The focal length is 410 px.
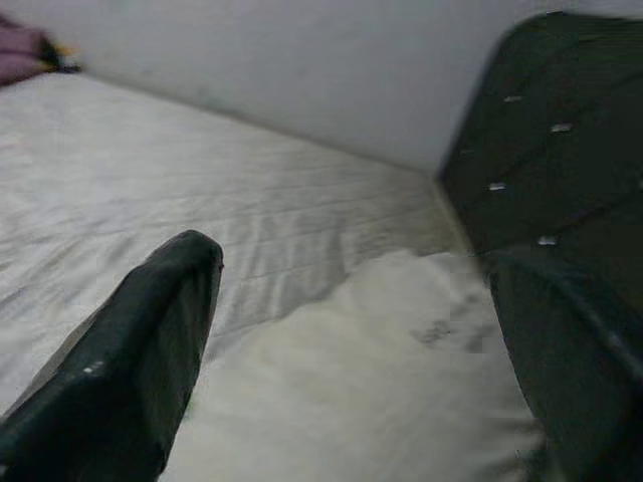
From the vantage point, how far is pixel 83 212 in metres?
0.733

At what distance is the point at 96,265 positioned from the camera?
24.88 inches

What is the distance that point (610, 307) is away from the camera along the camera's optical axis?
67mm

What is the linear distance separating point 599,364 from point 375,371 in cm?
34.9

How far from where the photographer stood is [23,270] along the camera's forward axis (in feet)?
1.925

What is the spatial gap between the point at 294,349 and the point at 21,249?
19.01 inches

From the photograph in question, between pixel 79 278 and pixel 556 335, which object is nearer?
pixel 556 335

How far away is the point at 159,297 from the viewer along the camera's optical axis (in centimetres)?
6.8

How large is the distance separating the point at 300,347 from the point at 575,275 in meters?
0.360

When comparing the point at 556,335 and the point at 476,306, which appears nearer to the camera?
the point at 556,335

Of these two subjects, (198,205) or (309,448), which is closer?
(309,448)

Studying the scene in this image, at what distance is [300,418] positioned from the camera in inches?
13.44

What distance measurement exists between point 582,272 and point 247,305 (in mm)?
604

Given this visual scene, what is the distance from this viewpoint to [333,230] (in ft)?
2.989

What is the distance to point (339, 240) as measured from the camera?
0.887 meters

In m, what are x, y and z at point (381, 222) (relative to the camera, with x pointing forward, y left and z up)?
(1.004, -0.149, 0.039)

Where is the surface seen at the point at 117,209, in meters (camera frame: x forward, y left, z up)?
(0.769, 0.382, 0.055)

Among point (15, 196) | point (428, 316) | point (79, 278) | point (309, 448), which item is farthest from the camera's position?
point (15, 196)

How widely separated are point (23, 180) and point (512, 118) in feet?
3.388

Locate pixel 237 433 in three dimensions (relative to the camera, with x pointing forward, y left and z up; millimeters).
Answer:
(329, 67, -157)

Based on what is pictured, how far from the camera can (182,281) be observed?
75 mm

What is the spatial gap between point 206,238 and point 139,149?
3.282 feet

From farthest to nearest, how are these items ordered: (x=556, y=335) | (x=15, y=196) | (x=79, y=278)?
(x=15, y=196) → (x=79, y=278) → (x=556, y=335)
